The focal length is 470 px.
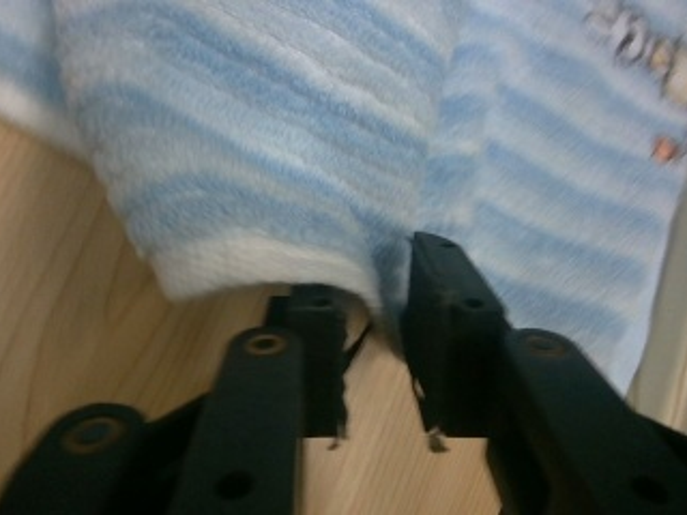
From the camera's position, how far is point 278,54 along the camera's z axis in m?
0.109

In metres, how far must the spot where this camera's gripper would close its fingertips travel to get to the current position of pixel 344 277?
0.013

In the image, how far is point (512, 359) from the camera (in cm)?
7.0

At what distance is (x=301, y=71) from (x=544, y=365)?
0.279ft

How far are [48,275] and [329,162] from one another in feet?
0.244

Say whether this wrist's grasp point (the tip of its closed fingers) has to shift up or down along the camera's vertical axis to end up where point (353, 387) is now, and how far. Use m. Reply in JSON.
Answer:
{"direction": "down", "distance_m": 0.028}

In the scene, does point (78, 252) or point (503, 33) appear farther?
point (503, 33)

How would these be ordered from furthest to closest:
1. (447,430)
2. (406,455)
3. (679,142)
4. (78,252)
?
(679,142)
(406,455)
(78,252)
(447,430)

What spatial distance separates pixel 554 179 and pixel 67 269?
150 millimetres

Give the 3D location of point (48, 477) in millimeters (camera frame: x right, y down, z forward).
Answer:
(-33, 25, 51)

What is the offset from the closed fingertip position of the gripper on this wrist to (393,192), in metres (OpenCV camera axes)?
(0.006, -0.025, 0.012)

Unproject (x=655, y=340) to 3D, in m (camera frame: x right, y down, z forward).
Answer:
(0.115, 0.030, 0.173)

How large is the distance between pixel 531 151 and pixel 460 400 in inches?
4.13

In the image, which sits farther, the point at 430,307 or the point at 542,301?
the point at 542,301

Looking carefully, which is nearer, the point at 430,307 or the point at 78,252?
the point at 430,307

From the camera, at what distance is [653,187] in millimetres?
174

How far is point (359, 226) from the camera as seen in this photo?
0.120 metres

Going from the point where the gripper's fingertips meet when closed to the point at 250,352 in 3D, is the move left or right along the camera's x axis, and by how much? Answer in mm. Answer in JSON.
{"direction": "left", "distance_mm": 21}

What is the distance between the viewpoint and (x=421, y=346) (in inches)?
3.56

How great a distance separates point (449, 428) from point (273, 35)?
0.303ft

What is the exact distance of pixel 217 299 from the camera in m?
0.105

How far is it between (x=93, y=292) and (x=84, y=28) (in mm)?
60

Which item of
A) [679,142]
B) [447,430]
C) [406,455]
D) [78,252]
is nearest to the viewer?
[447,430]

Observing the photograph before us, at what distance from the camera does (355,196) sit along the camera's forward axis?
120mm

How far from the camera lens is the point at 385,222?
123 millimetres

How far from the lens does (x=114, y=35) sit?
0.091 m

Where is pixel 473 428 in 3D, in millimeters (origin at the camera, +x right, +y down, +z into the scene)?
(23, 30, 81)
